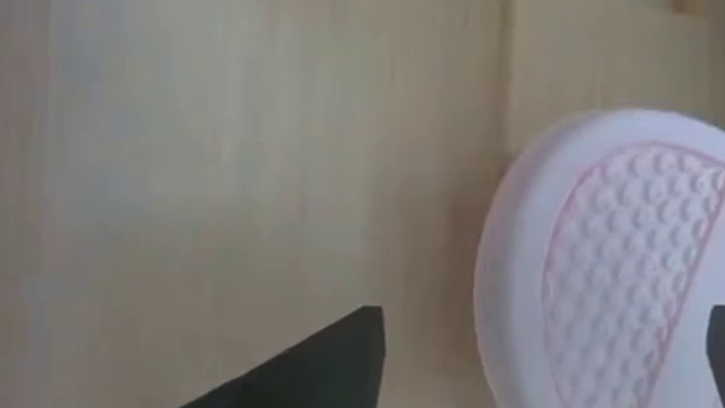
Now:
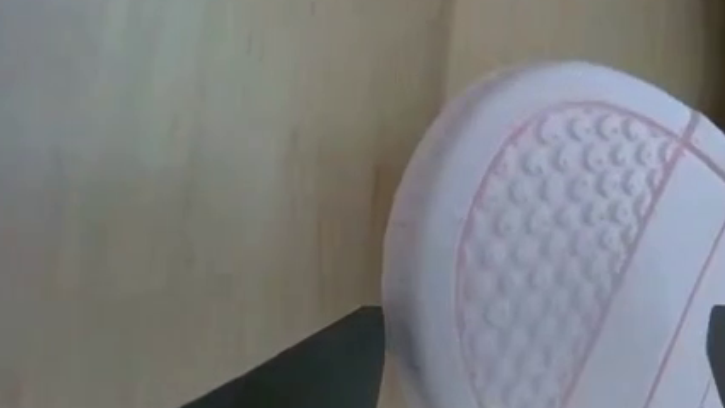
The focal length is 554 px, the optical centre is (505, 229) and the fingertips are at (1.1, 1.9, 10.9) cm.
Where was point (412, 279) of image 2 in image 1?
[504, 311]
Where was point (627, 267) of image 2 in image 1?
[689, 285]
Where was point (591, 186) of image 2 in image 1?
[653, 216]
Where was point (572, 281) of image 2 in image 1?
[642, 301]
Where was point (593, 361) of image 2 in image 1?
[665, 371]
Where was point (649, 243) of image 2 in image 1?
[708, 263]
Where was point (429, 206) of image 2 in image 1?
[513, 247]
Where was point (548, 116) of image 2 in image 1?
[612, 159]
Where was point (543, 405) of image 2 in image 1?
out of view
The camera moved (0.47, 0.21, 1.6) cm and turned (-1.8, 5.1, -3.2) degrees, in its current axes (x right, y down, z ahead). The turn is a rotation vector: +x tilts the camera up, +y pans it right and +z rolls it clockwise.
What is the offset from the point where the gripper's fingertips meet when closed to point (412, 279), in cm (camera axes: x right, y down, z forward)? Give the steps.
In image 1: (504, 311)
Lens distortion: small
Corrected for the turn = (504, 311) rotated by (1.8, -5.1, 3.2) degrees = (451, 292)
Disparity in x = 451 − 412 = 39 px
Pixels from centre = 451 − 505 = -54 px
Depth = (focal length × move right − pixels from centre × move ahead) / disparity = (554 × 0.47 − (-54) × 1.6) / 39 = (260.38 − (-86.4)) / 39 = 346.78 / 39 = 8.9 cm
Right of the camera = (x − centre x) × depth / focal length = (412 − 505) × 8.9 / 554 = -1.5 cm
Down from the camera = (y − centre y) × depth / focal length = (279 − 229) × 8.9 / 554 = 0.8 cm
From the fingertips = (right, down, depth) − fingertips = (-1.5, 0.8, 8.9) − (1.1, 1.9, 10.9) = (-2.6, -1.1, -2.0) cm
Between the fingers? maybe
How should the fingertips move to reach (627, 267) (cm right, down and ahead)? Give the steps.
In image 1: (689, 285)
Lens distortion: small
Corrected for the turn = (689, 285) rotated by (1.8, -5.1, 3.2) degrees = (632, 275)
Disparity in y = 275 − 267 = 8 px, too small to triangulate
Estimated depth ≈ 11.9 cm
Right of the camera = (x − centre x) × depth / focal length = (627 − 505) × 11.9 / 554 = 2.6 cm
Down from the camera = (y − centre y) × depth / focal length = (267 − 229) × 11.9 / 554 = 0.8 cm
From the fingertips = (right, down, depth) − fingertips = (2.6, 0.8, 11.9) − (1.1, 1.9, 10.9) = (1.5, -1.1, 1.0) cm
Between the fingers? maybe
